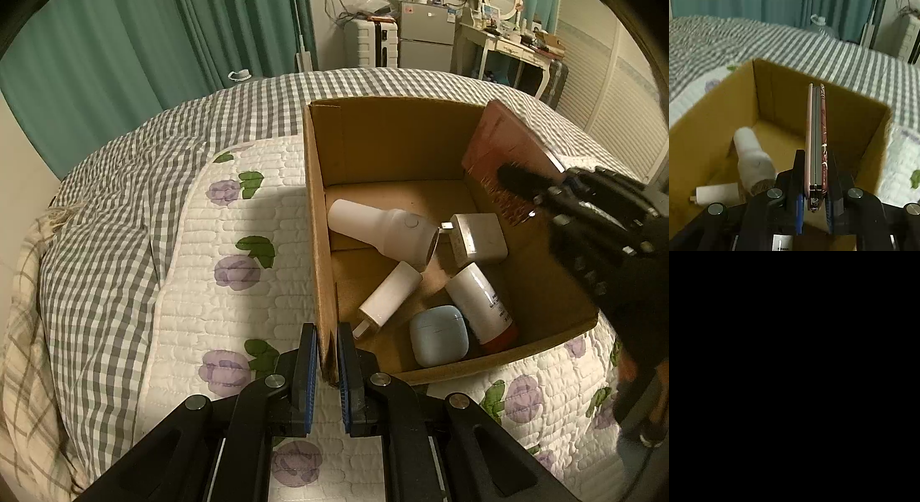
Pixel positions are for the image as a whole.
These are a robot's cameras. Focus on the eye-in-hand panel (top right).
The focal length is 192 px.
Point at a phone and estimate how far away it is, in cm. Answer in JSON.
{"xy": [816, 133], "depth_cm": 9.7}
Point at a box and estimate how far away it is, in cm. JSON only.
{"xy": [702, 133], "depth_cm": 19.2}
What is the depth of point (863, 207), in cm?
6.5
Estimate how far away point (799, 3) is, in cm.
201.0
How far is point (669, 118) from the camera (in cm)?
27.2
